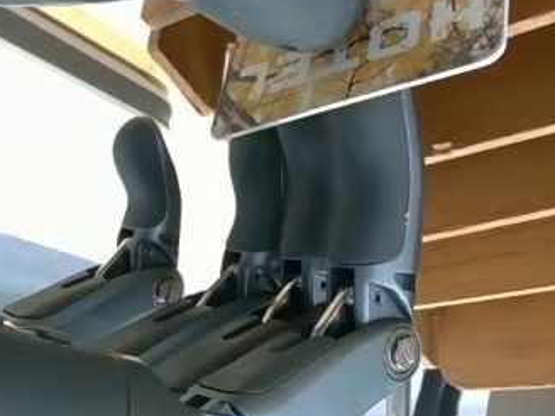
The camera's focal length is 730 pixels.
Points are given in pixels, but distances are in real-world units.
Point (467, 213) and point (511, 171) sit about 1.4 cm from each other.
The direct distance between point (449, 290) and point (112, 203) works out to 29.5 cm.
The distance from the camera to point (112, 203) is 44.8 cm.
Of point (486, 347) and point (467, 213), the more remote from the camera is point (486, 347).
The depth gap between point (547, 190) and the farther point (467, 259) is 3.3 cm.
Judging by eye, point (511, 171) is 16.7 cm from the camera.
